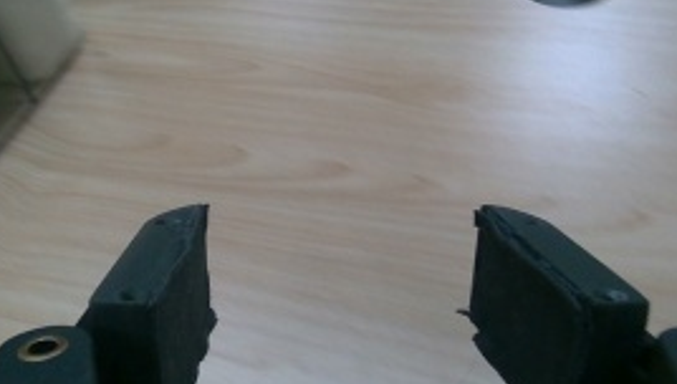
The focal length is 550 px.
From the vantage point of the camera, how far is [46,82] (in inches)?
11.84

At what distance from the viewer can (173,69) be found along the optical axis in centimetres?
30.7

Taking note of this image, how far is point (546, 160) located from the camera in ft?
0.78

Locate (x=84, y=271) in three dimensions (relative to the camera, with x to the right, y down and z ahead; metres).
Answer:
(-0.106, 0.033, 0.221)

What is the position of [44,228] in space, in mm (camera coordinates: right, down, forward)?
(-134, 17, 239)

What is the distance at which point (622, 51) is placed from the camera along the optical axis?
0.914 feet

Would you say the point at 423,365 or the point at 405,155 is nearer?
the point at 423,365

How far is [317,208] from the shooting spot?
0.23 metres

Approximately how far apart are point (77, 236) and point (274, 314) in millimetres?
101

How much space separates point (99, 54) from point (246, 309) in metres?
0.21

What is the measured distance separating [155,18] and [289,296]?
22.4 centimetres

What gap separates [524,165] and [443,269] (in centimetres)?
6.3

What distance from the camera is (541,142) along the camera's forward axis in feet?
0.80

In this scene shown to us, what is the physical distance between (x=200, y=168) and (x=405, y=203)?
0.10 m

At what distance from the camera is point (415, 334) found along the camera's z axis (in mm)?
192

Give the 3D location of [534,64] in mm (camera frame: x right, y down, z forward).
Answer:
(95, -62, 279)

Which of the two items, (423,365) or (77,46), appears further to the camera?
(77,46)

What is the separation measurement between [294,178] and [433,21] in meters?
0.13

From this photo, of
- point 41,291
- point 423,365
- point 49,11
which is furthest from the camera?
point 49,11

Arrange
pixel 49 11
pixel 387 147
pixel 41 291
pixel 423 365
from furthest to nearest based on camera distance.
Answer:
pixel 49 11 → pixel 387 147 → pixel 41 291 → pixel 423 365

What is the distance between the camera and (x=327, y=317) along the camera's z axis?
20.0 cm

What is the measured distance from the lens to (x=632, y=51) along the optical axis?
27.8 cm

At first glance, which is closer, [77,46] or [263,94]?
[263,94]
